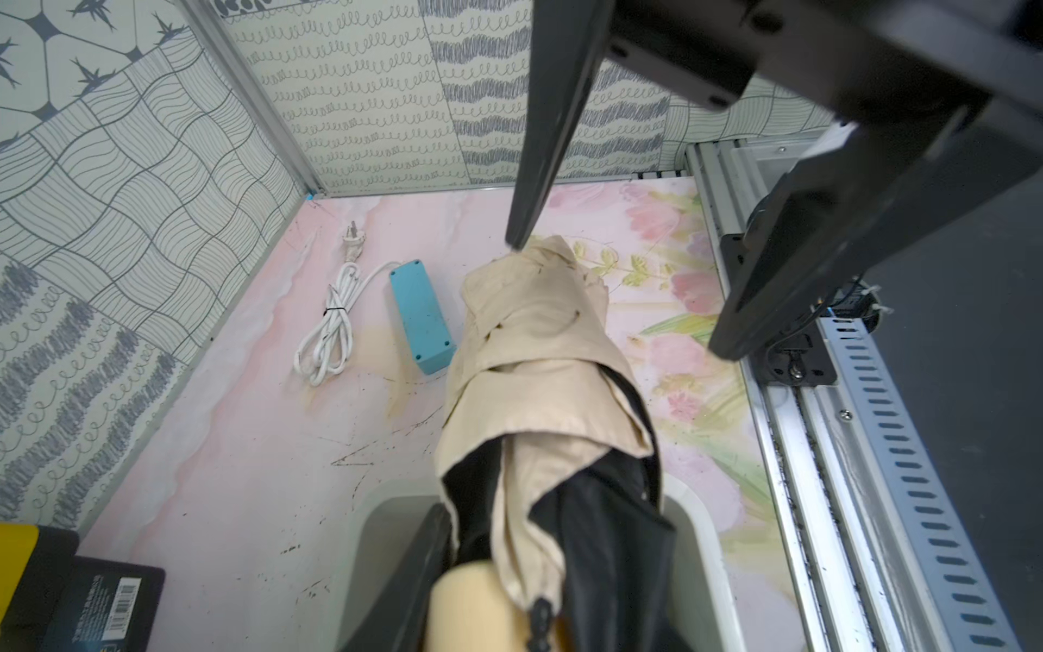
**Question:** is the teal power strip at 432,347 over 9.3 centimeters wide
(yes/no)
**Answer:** no

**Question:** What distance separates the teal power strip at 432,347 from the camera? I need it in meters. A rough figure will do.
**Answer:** 0.43 meters

